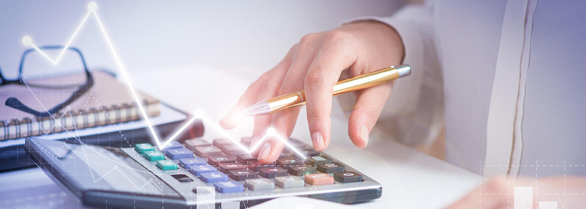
[request] Which is closer to where the photo was taken from, the gold pen at x=337, y=90 or the calculator display screen at x=104, y=169?
[reply] the calculator display screen
[request] How long is the gold pen at x=337, y=90, in centimeters?
[reply] ~13.5 cm
[request] Give me the depth of the calculator keypad at x=245, y=165. (Unit: centimeters)
[reply] ~42.2 cm
[request] How far is the gold pen at x=337, y=90 away from the calculator keypad at x=245, y=165, in centimeters?
[reply] ~10.5 cm
[request] What would a ruler say the calculator keypad at x=245, y=165 is, lengthwise, in centimeters?
[reply] ~15.2 cm
